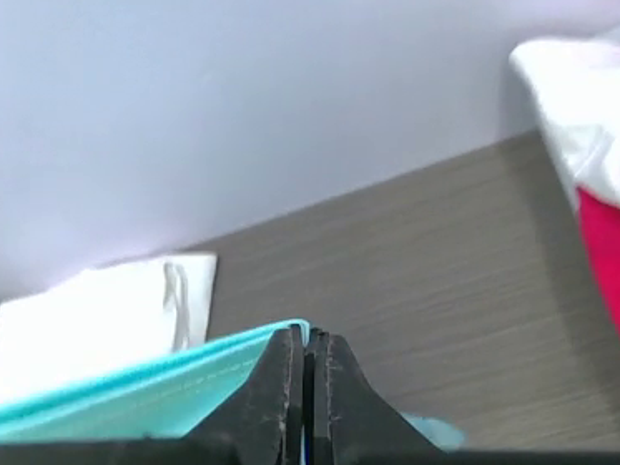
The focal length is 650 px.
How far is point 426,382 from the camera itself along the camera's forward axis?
566 mm

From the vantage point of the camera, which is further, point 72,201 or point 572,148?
point 72,201

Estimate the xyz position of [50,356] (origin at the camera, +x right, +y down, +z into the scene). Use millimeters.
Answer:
(-277, 133, 694)

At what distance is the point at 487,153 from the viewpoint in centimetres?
65.6

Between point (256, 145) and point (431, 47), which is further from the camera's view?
point (256, 145)

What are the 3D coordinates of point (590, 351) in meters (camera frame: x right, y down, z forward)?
(0.231, 0.098, 0.523)

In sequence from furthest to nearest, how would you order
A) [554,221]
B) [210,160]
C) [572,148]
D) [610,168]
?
1. [210,160]
2. [554,221]
3. [572,148]
4. [610,168]

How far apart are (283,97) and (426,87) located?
0.417 ft

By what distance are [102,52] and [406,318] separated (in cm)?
34.6

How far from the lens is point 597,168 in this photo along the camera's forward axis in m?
0.44

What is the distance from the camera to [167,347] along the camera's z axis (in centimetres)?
65.1

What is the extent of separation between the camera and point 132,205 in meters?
0.68

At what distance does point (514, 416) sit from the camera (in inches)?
20.54

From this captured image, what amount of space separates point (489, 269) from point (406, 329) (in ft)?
0.31

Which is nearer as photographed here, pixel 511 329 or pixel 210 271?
pixel 511 329

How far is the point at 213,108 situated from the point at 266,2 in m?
0.12

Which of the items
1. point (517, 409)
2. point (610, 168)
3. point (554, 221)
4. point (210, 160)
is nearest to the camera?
point (610, 168)

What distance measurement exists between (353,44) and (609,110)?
20.4 centimetres

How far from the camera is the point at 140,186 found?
65.9cm

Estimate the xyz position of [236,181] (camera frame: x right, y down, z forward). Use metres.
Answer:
(-0.074, -0.051, 0.669)

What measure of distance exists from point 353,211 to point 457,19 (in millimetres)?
232

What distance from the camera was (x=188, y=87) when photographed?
558mm

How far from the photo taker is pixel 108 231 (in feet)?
2.35
